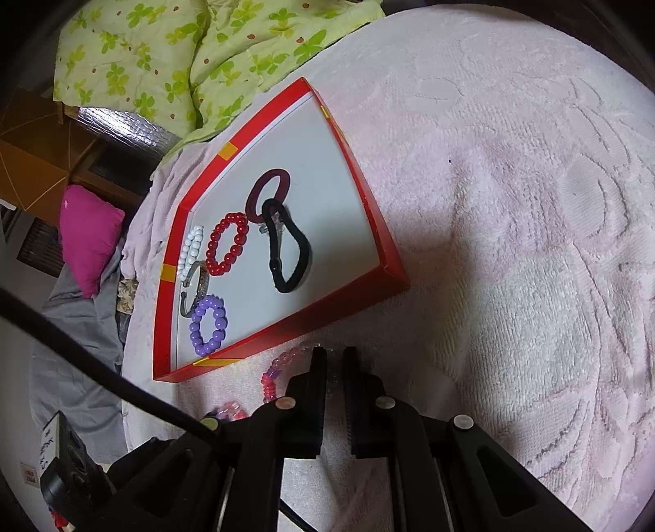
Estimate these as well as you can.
> I'd like to know which is nearer the camera: pixel column 363, row 346 or pixel column 504, row 434.
a: pixel column 504, row 434
b: pixel column 363, row 346
a
> I'd like to know which is nearer the camera: pixel column 337, row 264 or pixel column 388, row 411.
a: pixel column 388, row 411
b: pixel column 337, row 264
a
> I'd like to know which is nearer the camera: pixel column 525, row 196 or pixel column 395, row 421.
a: pixel column 525, row 196
b: pixel column 395, row 421
b
> Compute the depth of pixel column 461, row 248 in camera coordinates.
a: 333 millimeters
b: 104 millimeters
c: 186 millimeters
d: 59 millimeters
b
> Distance, pixel column 525, row 196 to pixel column 395, row 421?
a: 59 millimeters
b: 117 millimeters
b
> How far apart, point to point, are pixel column 337, row 264 and pixel column 363, row 346?
a: 27 millimeters
b: 85 millimeters
c: 48 millimeters
d: 15 millimeters
c
